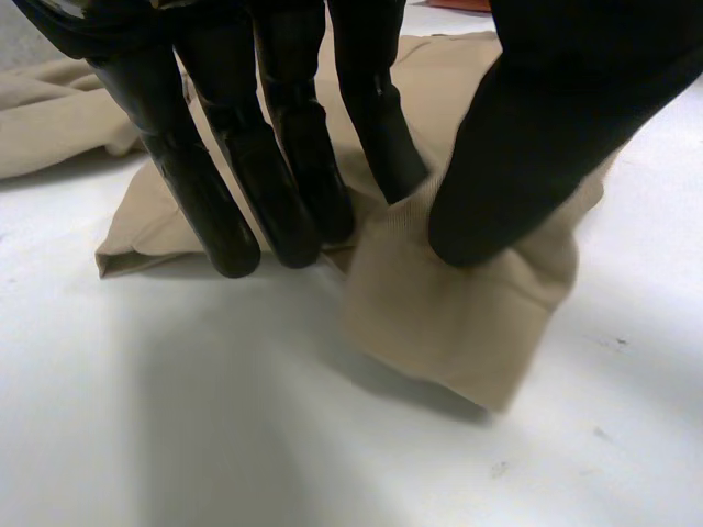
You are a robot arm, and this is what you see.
> Between pixel [614, 265] and pixel [661, 360], what's closest to the camera?
Pixel [661, 360] is closest.
> Would you say pixel [101, 337] lies more than 0.12 metres from where the camera is? Return a boolean.
true
> From where this photo was taken, how far away is pixel [661, 249]?
I'd say 0.246 metres.
> Camera distance of pixel [642, 400]?
I'd estimate 0.193 metres.
> Distance of pixel [101, 337] relative to pixel [246, 466]?
Close to 0.116 metres.
